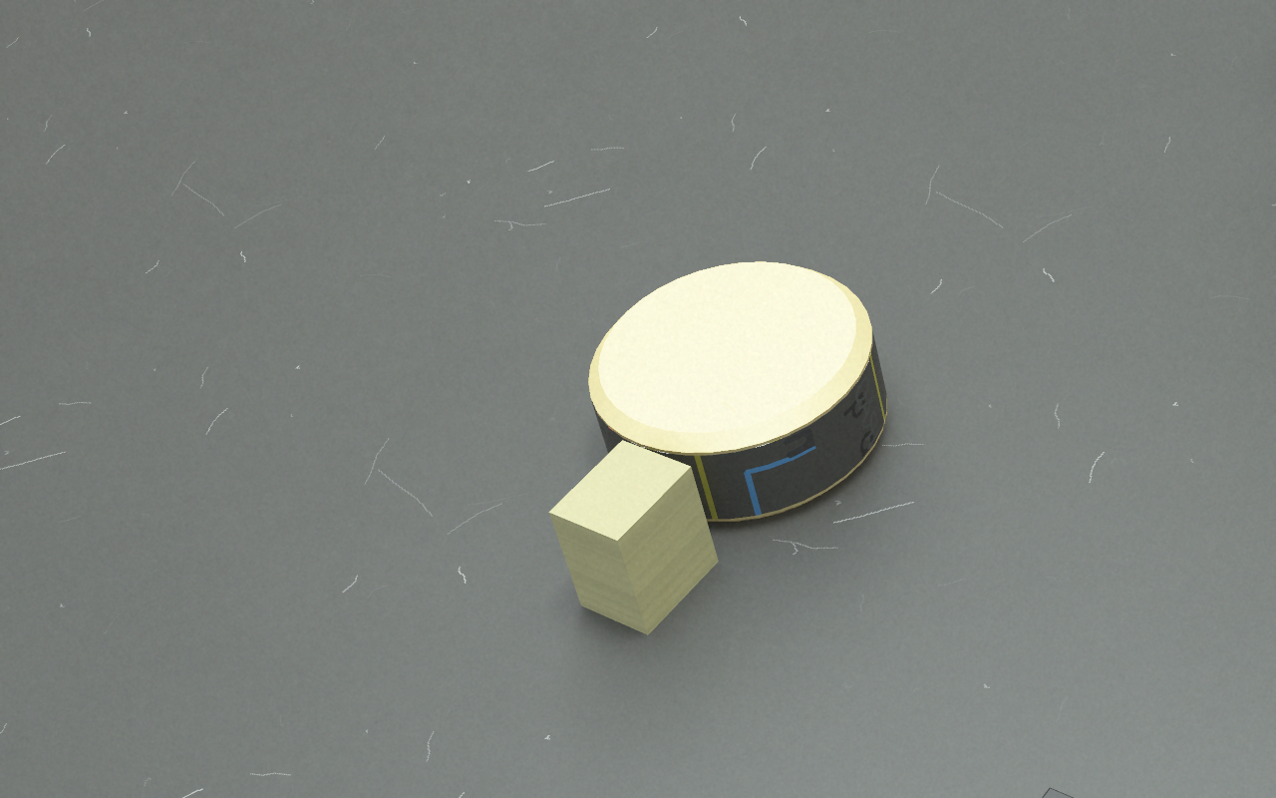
**Report the depth value at the can at <746, 384>. Answer in centimeters. Round it.**
72 cm

**depth from camera for point <420, 98>
Answer in centimeters. Round it.**
95 cm

**depth from camera for the block at <634, 536>
Answer in centimeters. Round it.**
69 cm

**Depth to point <11, 577>, please. Answer in centimeters. Round it.**
79 cm

**I'm wondering how far point <420, 98> is from the can at <746, 384>. Answer in centimeters. Round it.**
28 cm

**Could you estimate how far point <116, 640> is from the camera? Answer in centimeters. Round it.**
75 cm

**what depth is point <591, 538> at
Answer in centimeters. Round it.**
69 cm

